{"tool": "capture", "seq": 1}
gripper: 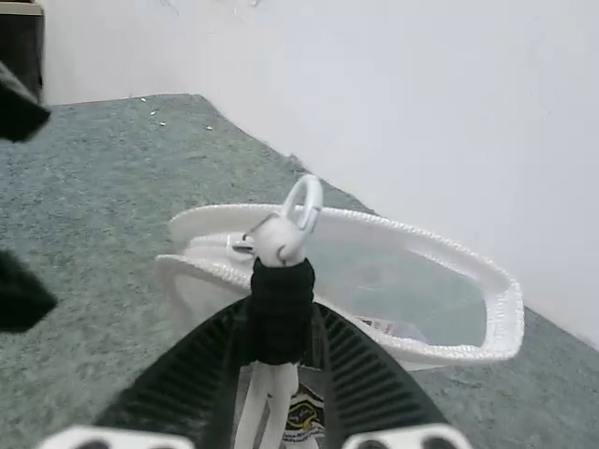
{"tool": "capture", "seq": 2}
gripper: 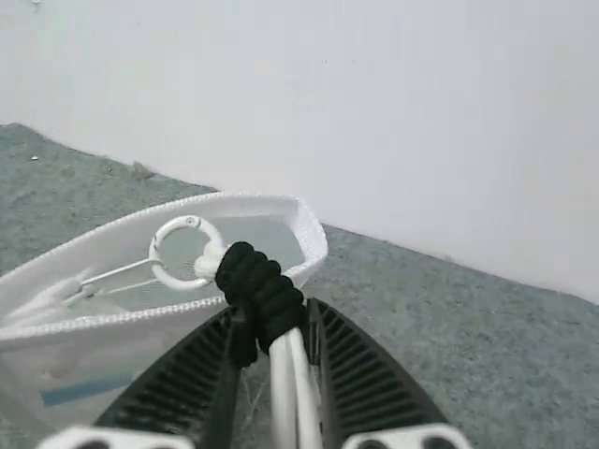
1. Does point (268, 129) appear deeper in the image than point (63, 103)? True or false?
false
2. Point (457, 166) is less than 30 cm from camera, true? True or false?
false
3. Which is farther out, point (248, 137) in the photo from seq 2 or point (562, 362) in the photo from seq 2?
I think point (248, 137) in the photo from seq 2.
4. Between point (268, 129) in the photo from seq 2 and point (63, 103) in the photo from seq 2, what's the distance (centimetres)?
Roughly 30.3 cm.
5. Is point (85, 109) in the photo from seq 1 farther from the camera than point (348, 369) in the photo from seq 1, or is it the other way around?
Point (85, 109) in the photo from seq 1 lies farther out.
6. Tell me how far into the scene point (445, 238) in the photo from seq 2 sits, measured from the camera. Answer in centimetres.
Estimated at 47.5 cm.
